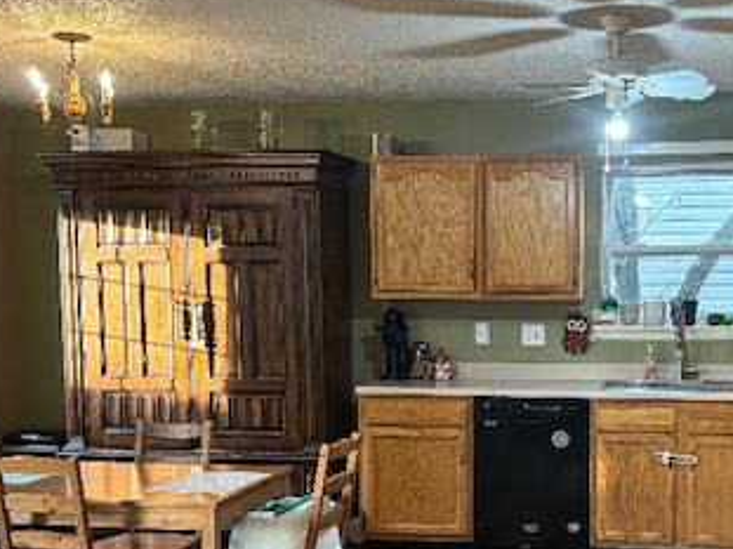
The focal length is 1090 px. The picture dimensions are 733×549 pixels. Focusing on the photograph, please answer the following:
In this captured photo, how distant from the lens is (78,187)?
20.0 feet

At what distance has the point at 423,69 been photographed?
17.2 feet

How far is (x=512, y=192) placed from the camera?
5.77 metres

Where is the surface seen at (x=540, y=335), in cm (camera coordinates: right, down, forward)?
(98, 34, 606)

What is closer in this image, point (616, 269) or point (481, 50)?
point (481, 50)

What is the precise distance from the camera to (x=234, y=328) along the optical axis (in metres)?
5.81

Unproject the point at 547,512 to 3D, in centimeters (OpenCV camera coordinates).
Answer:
(93, 123, 547)

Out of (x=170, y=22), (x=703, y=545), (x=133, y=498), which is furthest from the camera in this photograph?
(x=703, y=545)

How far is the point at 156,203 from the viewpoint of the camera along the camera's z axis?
5959 millimetres

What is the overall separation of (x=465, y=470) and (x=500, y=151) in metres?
1.79

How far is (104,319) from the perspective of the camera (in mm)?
6058

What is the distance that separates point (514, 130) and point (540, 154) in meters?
0.34

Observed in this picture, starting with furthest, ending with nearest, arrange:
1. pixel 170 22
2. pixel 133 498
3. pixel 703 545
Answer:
pixel 703 545 > pixel 170 22 > pixel 133 498

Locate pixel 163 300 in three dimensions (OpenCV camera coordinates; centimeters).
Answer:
(-107, 15, 595)

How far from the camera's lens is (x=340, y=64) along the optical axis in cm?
516

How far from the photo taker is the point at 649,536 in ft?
17.4

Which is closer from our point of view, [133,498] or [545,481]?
[133,498]

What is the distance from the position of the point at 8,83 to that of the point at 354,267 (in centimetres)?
200

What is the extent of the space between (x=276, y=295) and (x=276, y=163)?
2.22 ft

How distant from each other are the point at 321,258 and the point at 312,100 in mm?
1026

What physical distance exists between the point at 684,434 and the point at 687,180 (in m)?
1.50

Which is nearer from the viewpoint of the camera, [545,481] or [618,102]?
[618,102]

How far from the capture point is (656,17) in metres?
4.11
